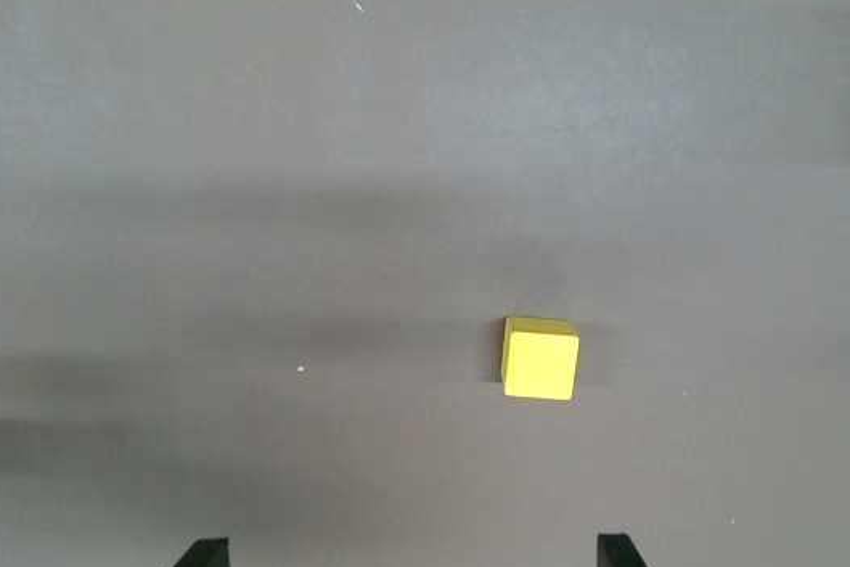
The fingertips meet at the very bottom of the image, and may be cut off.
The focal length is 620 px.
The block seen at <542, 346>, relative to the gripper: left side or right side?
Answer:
right
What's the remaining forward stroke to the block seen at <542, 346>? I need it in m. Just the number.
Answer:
0.29
